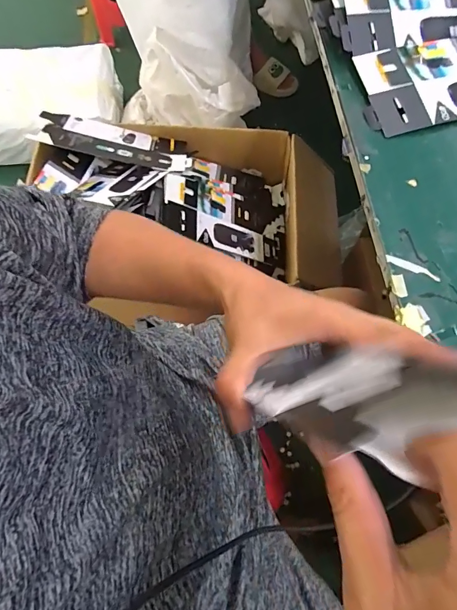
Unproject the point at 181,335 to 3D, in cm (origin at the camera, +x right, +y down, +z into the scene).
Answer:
(-6.9, 4.3, 58.5)

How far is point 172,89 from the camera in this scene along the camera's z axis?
3.478ft

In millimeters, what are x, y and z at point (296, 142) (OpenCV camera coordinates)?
(170, -403, 882)

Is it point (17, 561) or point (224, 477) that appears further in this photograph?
point (224, 477)

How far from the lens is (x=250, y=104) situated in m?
1.16

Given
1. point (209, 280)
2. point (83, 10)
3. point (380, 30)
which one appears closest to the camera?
point (209, 280)

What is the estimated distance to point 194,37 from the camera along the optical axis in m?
1.05

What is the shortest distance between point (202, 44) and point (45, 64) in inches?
22.91

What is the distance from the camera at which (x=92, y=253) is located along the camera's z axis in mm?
355

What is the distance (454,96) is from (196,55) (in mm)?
800

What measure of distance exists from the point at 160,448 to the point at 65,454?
11.2cm

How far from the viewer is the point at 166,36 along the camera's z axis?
3.190ft

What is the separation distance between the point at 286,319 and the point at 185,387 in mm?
287

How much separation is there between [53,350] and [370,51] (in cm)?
59.2

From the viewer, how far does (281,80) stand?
1459mm

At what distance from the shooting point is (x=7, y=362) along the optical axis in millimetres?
247

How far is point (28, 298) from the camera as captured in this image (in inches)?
10.66

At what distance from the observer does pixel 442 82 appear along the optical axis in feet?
1.66

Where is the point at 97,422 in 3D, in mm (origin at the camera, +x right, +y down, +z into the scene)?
(-98, 88, 303)

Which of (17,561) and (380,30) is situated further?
(380,30)

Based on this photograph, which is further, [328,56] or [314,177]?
[314,177]

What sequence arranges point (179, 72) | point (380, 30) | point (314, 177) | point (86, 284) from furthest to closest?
point (179, 72) > point (314, 177) > point (380, 30) > point (86, 284)

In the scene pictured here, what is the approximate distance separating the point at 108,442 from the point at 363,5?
0.67 m
